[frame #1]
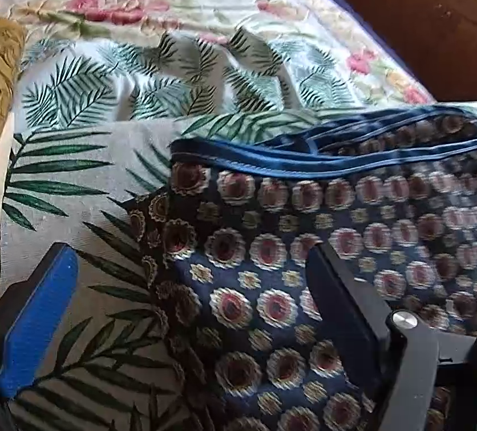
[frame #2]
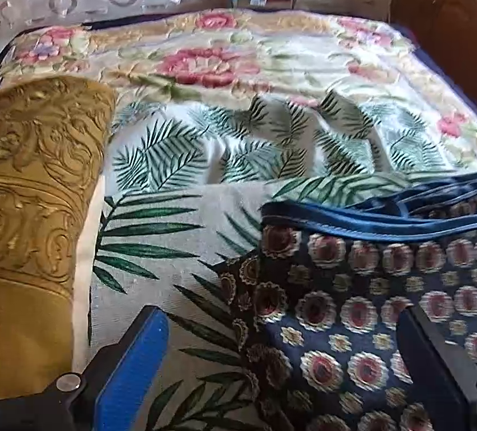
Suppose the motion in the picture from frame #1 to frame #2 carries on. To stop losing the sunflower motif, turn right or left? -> Right.
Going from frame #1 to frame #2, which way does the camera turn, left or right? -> Left.
